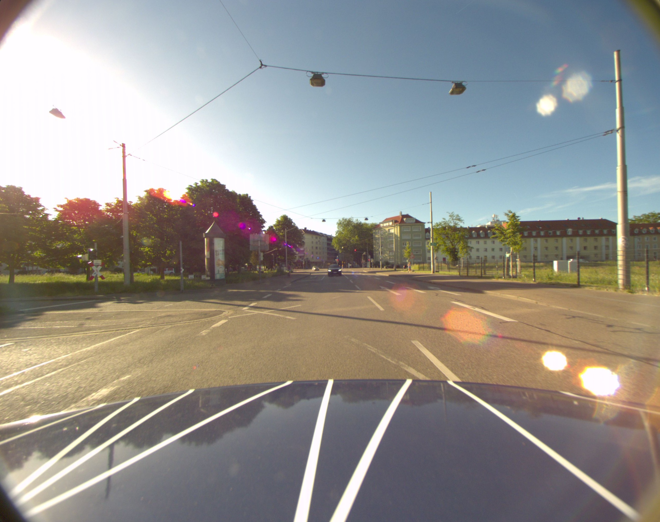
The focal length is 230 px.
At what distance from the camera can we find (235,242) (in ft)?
122

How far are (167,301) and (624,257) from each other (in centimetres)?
2108

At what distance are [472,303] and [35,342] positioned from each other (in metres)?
13.6

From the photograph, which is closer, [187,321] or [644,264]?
[187,321]

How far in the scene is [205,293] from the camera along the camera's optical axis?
1593 cm

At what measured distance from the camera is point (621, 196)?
969 centimetres

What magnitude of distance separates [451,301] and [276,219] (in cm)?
5812

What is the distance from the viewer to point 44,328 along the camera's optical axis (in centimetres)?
703

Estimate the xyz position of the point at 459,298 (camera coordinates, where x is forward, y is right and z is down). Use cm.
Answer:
(1060, 587, 160)

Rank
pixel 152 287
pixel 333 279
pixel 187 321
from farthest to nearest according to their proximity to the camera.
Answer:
pixel 333 279 → pixel 152 287 → pixel 187 321

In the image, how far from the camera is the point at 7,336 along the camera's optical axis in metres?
6.27

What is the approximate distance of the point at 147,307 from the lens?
1046 cm

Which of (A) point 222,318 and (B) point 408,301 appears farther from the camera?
(B) point 408,301

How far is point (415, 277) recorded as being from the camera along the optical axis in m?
25.8

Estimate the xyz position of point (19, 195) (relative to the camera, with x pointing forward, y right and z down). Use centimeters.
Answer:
(2552, -3436, -748)

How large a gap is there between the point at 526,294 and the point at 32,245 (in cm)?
4465

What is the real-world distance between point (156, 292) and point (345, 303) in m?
14.1

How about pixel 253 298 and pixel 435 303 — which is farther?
pixel 253 298

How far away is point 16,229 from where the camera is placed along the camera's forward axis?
1969 cm

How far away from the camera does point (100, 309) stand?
1038cm

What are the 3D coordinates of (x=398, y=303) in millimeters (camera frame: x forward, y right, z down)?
(9398, 2742, 1618)

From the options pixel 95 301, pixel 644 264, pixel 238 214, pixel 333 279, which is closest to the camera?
pixel 644 264

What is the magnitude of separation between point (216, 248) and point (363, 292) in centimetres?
1296
